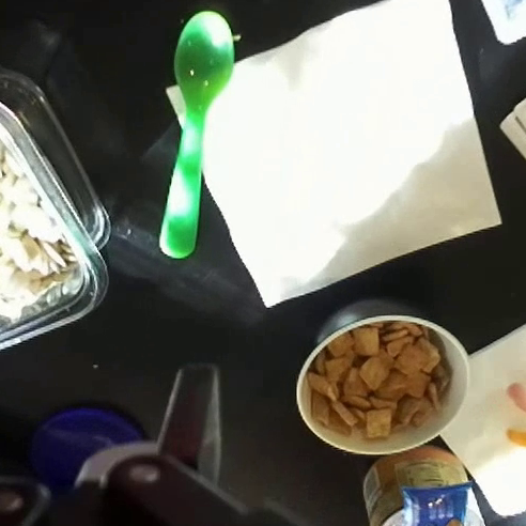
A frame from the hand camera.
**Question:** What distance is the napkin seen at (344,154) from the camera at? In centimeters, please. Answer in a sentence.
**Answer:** Looking through the camera, the napkin seen at (344,154) is about 48.2 centimeters away.

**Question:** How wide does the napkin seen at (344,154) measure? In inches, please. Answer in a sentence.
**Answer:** The real-world width of the napkin seen at (344,154) is close to 6.6 inches.

